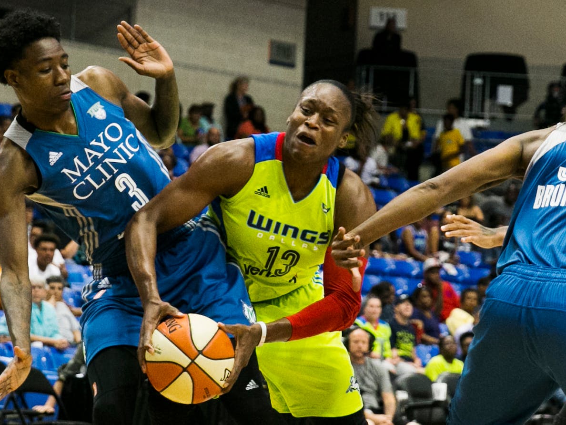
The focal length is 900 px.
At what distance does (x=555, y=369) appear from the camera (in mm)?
3114

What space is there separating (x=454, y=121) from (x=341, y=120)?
1298 centimetres

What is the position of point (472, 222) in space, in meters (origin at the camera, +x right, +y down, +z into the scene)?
(0.81, 0.04, 3.86)

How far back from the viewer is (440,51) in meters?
19.6

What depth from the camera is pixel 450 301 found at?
11218 millimetres

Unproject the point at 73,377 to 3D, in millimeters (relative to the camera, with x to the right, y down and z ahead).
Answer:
(-1754, 1378, 7544)

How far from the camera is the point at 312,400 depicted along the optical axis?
451cm

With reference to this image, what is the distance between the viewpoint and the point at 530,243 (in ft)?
10.7

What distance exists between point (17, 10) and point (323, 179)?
159cm

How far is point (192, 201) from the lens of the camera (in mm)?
3833

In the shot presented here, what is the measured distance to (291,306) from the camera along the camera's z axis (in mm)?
4551

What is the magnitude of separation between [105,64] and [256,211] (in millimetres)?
11372

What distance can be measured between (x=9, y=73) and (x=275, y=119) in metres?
13.6

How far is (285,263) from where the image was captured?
4297mm

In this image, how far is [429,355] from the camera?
10.1 meters

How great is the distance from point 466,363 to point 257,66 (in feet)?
47.3

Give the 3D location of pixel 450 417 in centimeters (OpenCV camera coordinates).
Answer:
(66, 80, 353)

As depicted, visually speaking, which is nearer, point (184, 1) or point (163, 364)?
point (163, 364)

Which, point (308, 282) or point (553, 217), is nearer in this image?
point (553, 217)

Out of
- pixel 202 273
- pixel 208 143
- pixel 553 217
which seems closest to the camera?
pixel 553 217

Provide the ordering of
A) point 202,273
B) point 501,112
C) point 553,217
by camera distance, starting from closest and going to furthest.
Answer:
point 553,217 → point 202,273 → point 501,112

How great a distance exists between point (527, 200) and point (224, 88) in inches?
539

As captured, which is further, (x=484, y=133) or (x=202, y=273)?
(x=484, y=133)
